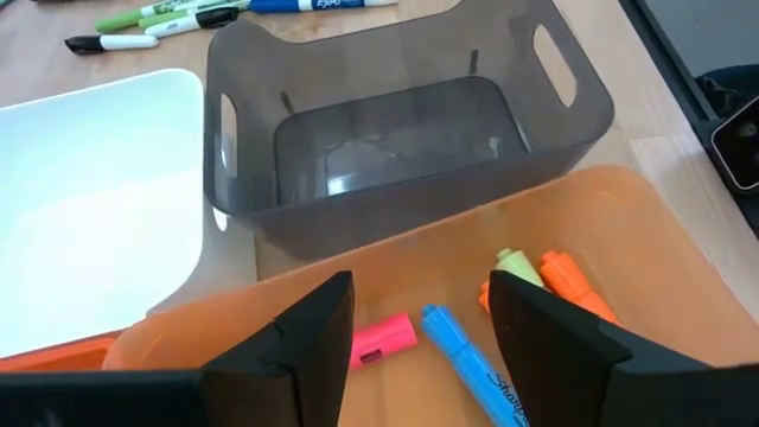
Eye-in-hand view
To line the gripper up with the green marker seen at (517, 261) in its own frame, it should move 0.06 m right and 0.04 m down.
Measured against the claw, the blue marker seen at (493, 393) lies right.
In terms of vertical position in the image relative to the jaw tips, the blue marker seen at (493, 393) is further down.
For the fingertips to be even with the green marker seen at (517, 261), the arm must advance 0.09 m.
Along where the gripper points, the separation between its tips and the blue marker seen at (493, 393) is 0.05 m.
